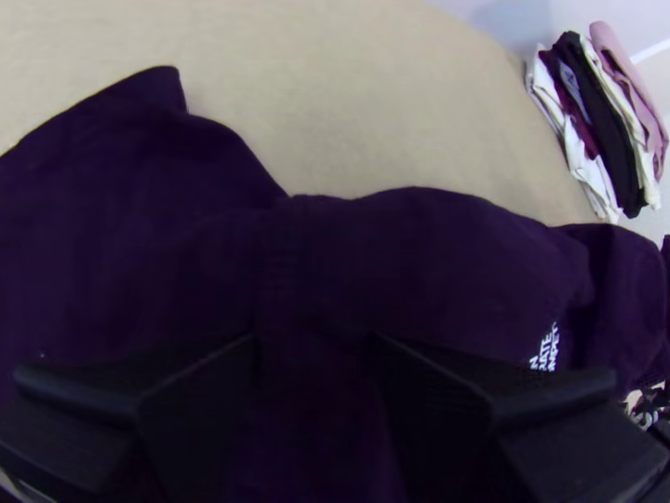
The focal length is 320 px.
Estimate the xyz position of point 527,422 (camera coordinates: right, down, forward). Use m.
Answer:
(0.032, 0.027, 0.040)

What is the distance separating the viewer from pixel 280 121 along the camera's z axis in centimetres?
17.0

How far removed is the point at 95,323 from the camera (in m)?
0.10

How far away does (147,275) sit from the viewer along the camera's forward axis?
4.24 inches

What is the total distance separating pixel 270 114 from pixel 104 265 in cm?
11.9

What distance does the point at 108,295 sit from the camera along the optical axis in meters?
0.10

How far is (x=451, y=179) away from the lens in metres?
0.23

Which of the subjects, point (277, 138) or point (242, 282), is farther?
point (277, 138)

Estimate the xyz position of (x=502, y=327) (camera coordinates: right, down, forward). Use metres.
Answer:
(0.066, 0.029, 0.110)

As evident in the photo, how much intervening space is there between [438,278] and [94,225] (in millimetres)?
138

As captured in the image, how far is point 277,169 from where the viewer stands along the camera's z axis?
6.41 inches

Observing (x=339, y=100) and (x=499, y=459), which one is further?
(x=339, y=100)

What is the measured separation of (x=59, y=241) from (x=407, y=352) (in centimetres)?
13.8

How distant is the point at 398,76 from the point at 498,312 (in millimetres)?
208

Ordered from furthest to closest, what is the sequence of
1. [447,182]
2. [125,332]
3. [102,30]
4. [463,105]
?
[463,105]
[447,182]
[102,30]
[125,332]

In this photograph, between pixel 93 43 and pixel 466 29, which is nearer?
pixel 93 43

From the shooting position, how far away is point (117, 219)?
0.11 metres

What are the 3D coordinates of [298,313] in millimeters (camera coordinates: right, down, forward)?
(-12, 21, 108)

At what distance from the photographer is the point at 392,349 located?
86 mm

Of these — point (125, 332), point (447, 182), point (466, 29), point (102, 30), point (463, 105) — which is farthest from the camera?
point (466, 29)

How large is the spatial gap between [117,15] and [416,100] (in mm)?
235

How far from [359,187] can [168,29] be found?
0.529 ft

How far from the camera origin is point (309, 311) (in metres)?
0.11
